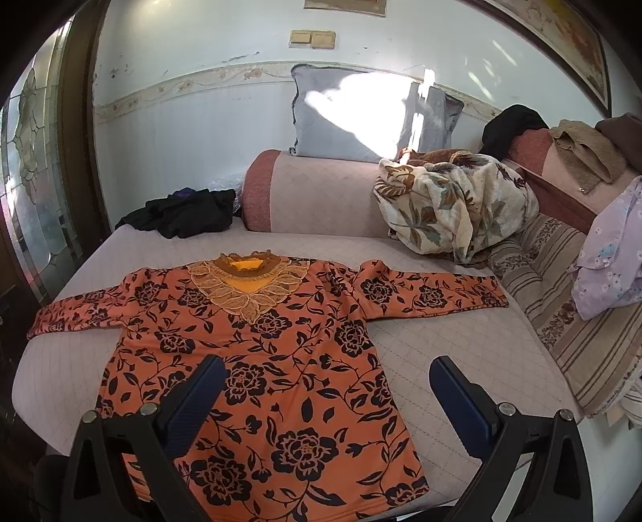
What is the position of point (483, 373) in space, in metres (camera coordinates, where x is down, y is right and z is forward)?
(0.162, 0.284, 0.355)

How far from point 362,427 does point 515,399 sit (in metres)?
0.294

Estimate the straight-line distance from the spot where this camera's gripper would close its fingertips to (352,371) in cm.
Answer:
23.7

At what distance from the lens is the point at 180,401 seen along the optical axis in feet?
0.234

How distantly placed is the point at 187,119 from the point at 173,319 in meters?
0.862

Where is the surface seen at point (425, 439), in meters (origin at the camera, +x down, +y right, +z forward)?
(0.212, 0.137, 0.266)

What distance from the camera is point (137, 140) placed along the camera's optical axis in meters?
0.730

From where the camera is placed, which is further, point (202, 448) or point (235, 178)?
point (235, 178)

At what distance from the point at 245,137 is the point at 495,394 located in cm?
109.6

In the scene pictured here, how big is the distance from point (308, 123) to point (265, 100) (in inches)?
9.19

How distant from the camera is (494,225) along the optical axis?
1.863 ft

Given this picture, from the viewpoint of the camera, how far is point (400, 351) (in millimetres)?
396

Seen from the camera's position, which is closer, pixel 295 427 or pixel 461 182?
pixel 295 427

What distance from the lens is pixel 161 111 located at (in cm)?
67.8

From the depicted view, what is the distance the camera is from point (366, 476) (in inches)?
8.65

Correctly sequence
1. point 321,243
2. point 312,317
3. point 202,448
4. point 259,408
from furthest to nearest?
point 321,243 > point 312,317 > point 259,408 > point 202,448

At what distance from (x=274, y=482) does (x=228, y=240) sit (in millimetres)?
595

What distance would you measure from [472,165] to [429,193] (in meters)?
0.200

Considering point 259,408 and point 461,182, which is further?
point 461,182

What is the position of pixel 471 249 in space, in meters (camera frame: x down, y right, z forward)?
(-0.084, 0.371, 0.544)

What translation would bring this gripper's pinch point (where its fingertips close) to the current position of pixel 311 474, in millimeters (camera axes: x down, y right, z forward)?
(185, -17, 93)

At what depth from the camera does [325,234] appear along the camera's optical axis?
2.463 ft

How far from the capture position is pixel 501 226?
0.572m

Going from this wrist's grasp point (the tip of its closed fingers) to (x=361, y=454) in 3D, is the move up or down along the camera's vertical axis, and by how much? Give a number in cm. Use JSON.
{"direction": "down", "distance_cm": 16.9}

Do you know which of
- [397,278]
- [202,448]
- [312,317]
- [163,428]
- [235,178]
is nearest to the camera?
[163,428]

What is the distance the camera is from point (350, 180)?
2.320 feet

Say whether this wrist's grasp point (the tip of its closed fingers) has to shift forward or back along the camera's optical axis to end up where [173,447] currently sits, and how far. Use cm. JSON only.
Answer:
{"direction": "back", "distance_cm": 7.1}
